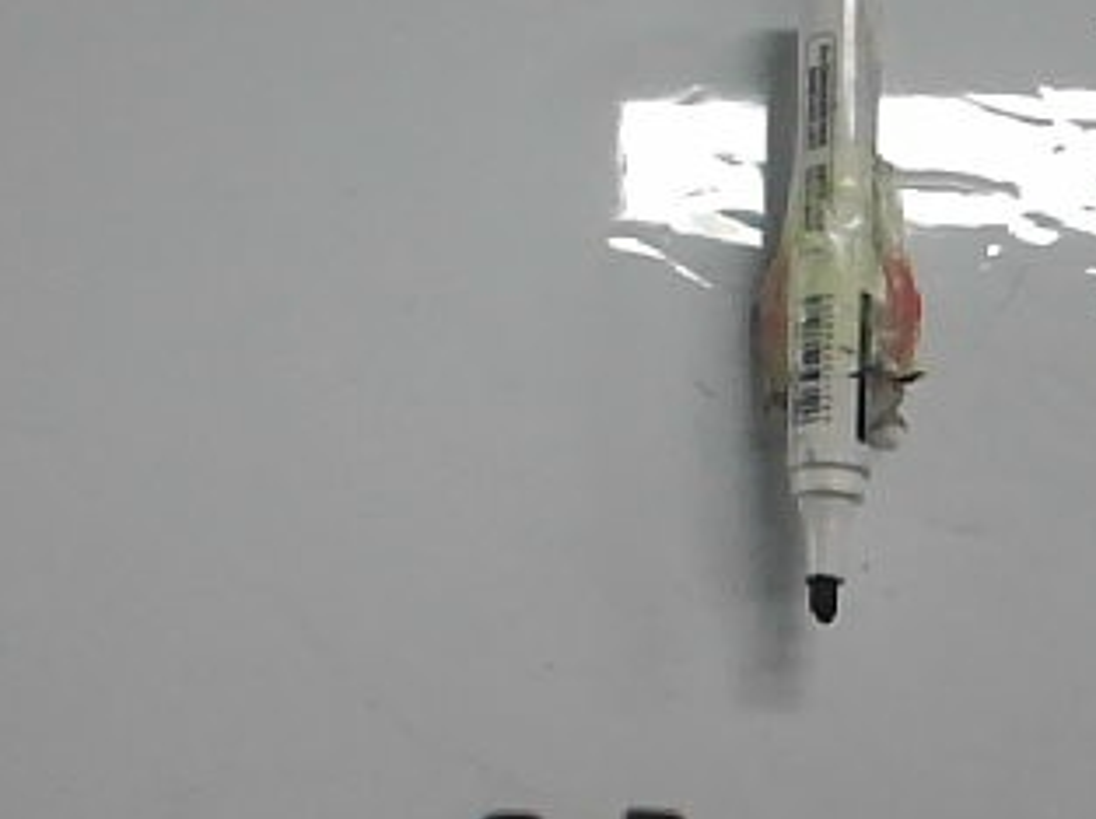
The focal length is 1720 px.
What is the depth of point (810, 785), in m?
0.301
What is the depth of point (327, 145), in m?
0.335
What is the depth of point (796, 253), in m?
0.310
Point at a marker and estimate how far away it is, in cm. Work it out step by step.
Location: (842, 288)
Opposite edges: (775, 264), (905, 264)
Apparent size = 905 - 775 = 130 px
Actual size ≈ 2.3 cm
Depth = focal length × actual size / apparent size = 1720 × 2.3 / 130 = 30.4 cm
